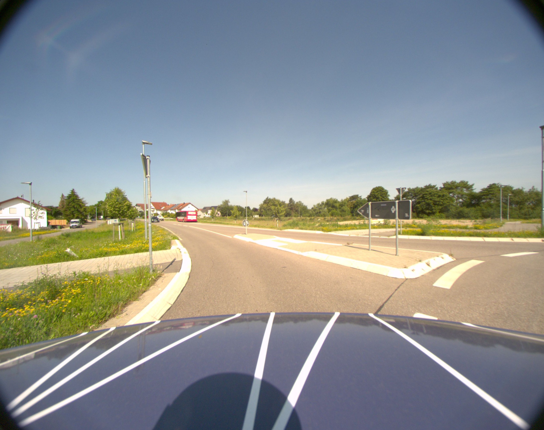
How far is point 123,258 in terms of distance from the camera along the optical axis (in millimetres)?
8340

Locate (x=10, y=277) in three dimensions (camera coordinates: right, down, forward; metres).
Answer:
(-8.67, 1.97, 6.31)

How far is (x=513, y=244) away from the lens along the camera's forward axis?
954cm

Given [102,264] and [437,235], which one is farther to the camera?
[437,235]

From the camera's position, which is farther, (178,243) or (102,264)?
(178,243)

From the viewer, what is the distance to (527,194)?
5141 cm

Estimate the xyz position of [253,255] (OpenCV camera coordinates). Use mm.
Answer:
(-873, 1692, 8439)

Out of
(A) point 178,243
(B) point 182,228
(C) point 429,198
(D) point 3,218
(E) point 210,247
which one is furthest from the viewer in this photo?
(C) point 429,198

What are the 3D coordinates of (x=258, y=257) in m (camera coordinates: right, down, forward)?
(-0.62, 1.69, 8.01)

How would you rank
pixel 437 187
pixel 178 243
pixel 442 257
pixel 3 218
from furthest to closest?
pixel 437 187, pixel 3 218, pixel 178 243, pixel 442 257

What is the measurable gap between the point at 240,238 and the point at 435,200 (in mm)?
74501

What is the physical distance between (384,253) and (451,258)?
2.20 meters

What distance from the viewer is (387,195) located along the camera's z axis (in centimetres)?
7434

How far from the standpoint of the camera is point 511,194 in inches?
2143

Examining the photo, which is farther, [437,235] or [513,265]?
[437,235]

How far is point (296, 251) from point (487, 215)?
6736cm

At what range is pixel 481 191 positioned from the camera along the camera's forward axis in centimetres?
5812

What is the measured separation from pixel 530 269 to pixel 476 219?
2520 inches

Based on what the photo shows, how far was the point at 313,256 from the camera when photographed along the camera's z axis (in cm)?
806

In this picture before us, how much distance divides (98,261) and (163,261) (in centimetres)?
285

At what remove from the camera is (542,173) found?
37.4ft

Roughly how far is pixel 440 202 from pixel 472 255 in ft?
236

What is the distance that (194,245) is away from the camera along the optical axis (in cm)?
1228
